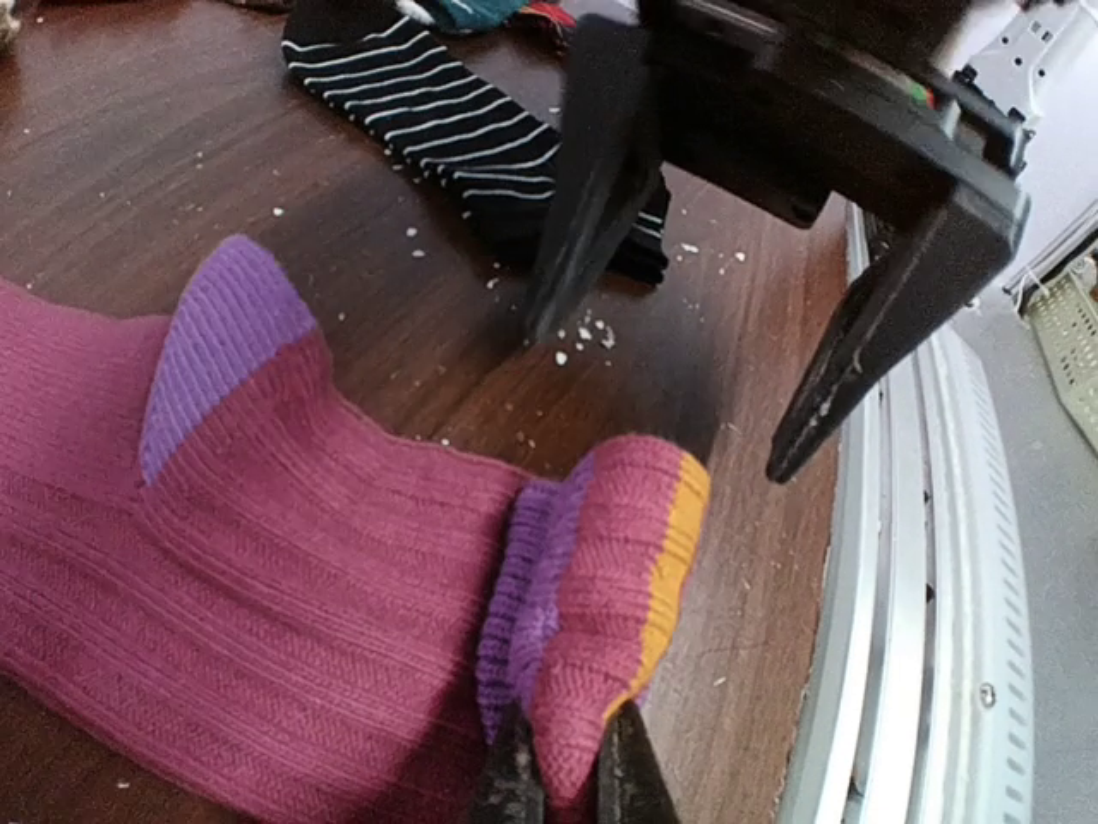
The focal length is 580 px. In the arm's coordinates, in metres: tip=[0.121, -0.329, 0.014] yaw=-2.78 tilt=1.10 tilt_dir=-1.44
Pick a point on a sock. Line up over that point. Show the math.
Sock: pixel (253, 582)
Going straight down, the gripper lands at: (570, 724)
Gap right in the image ≈ -0.059 m
Gap up in the image ≈ 0.017 m
Image right, in the arm's axes = (cos(yaw), sin(yaw)) = (cos(-2.78), sin(-2.78)) = (-0.935, -0.354)
Image up, in the arm's axes = (-sin(yaw), cos(yaw)) = (0.354, -0.935)
Move = gap right × image right + gap up × image up = -0.059 × (-0.935, -0.354) + 0.017 × (0.354, -0.935) = (0.061, 0.005) m
Goal = tip + move = (0.121, -0.329) + (0.061, 0.005) = (0.182, -0.324) m
Length of the move = √(0.061² + 0.005²) = 0.061 m
Lined up to begin with (within 0.02 m)? 0.061 ≥ 0.02, so no
